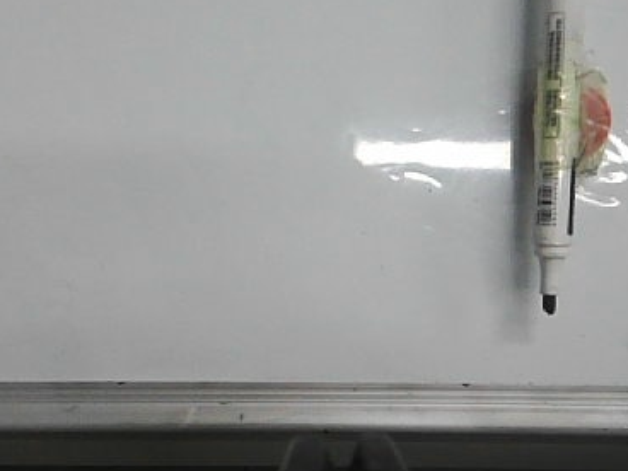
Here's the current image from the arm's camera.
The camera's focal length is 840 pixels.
Find the distance between the marker and the camera. Use mm. Just the number.
300

distance pixel (613,180) and pixel (338,195)
Use mm. Just the number.
108

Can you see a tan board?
No

